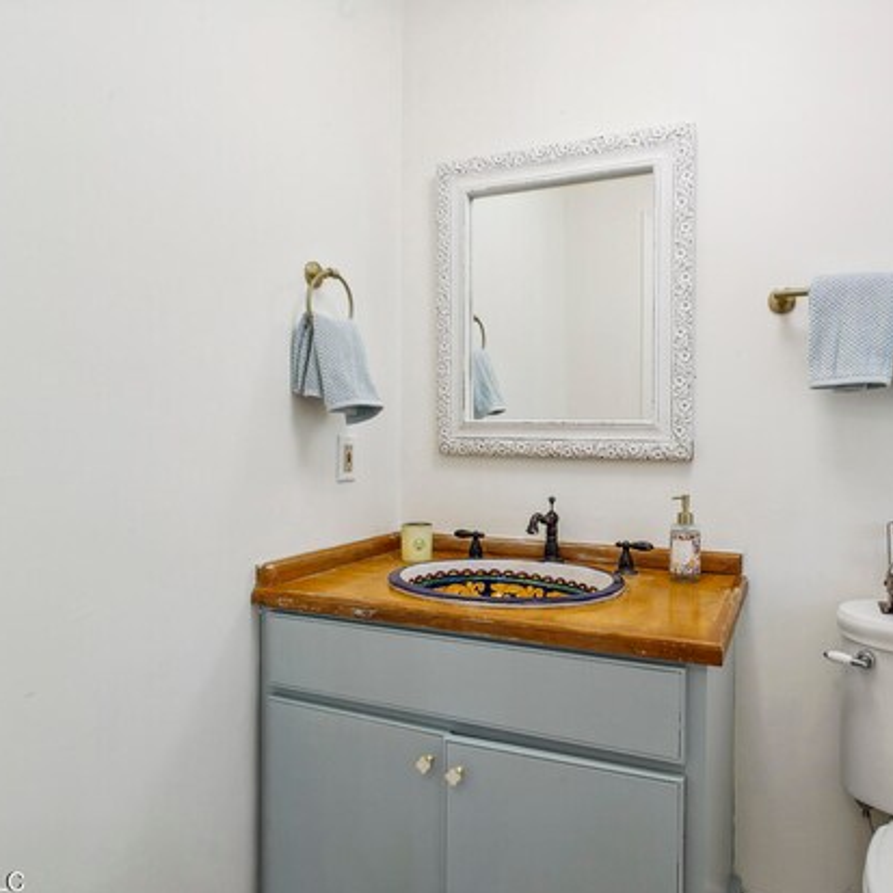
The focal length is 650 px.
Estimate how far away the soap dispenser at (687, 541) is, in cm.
143.8
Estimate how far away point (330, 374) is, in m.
1.40
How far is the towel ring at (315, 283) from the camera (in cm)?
145.8
